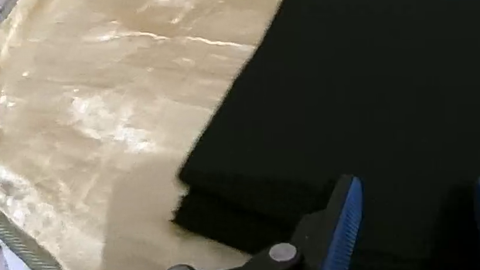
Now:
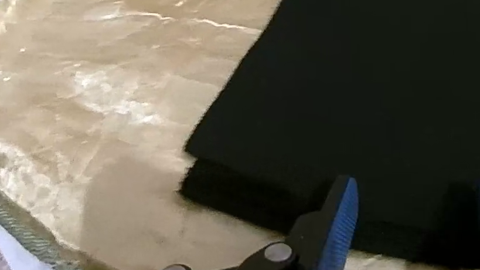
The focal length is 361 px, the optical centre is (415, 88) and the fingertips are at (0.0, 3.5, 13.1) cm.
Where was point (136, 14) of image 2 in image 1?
[132, 35]
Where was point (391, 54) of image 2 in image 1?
[389, 67]
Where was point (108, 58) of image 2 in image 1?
[105, 82]
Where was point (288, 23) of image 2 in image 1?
[284, 34]
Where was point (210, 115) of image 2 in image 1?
[204, 139]
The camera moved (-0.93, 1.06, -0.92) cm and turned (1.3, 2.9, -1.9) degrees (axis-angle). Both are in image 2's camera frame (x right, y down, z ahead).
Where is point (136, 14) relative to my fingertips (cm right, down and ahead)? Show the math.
Same point in image 1: (132, 35)
Lens distortion: too large to triangulate
Depth by eye ≈ 17.8 cm
Right of the camera ≈ -18.0 cm
Down from the camera ≈ -4.7 cm
Offset = (right, down, depth) − fingertips = (-18.0, -4.7, 17.8) − (0.0, 3.5, 13.1) = (-18.0, -8.2, 4.7) cm
Between the fingers? no
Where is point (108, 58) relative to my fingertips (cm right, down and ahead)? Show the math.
Same point in image 1: (105, 82)
Lens distortion: too large to triangulate
Depth by eye ≈ 14.9 cm
Right of the camera ≈ -17.4 cm
Down from the camera ≈ -1.7 cm
Offset = (right, down, depth) − fingertips = (-17.4, -1.7, 14.9) − (0.0, 3.5, 13.1) = (-17.4, -5.2, 1.8) cm
Between the fingers? no
